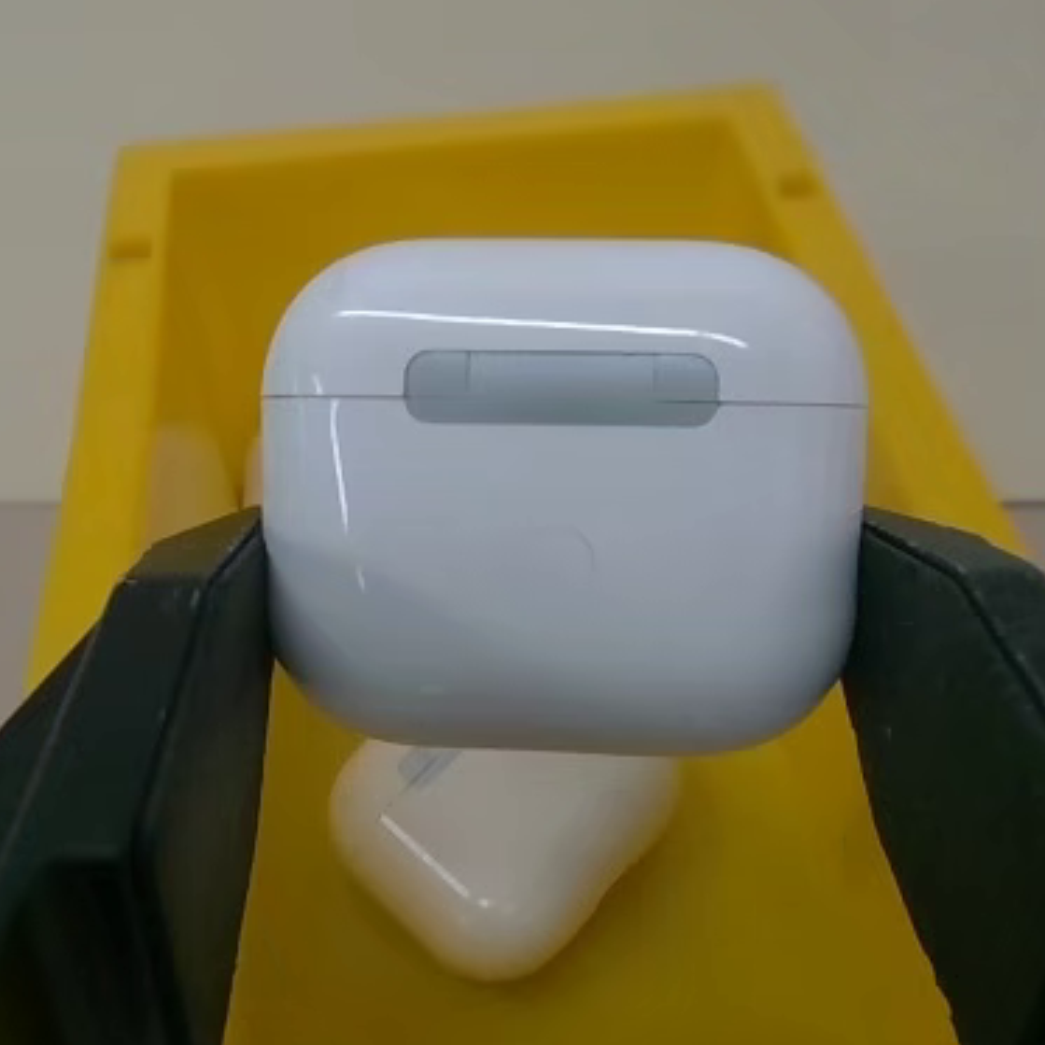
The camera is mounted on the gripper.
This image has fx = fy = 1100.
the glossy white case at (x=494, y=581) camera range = 8.9 cm
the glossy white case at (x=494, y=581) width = 4.9 cm
